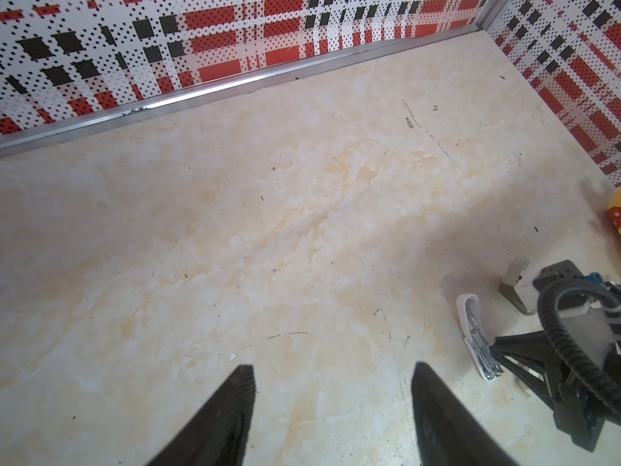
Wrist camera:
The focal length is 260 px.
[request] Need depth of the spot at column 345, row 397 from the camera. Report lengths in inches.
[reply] About 12.0 in
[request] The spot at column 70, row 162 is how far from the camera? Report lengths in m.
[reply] About 0.347 m
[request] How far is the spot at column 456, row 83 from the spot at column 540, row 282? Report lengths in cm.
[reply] About 45.3 cm
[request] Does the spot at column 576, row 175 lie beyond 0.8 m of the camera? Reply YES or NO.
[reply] NO
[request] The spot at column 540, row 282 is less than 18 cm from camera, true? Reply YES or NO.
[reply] NO
